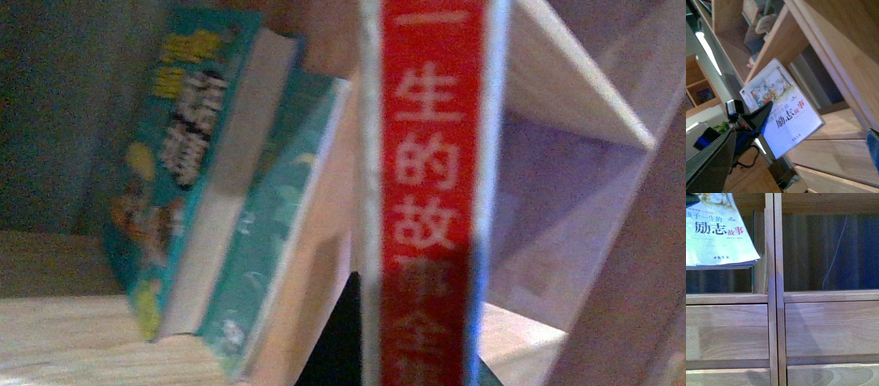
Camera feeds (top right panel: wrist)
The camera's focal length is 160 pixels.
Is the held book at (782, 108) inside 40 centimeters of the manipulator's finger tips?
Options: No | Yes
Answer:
Yes
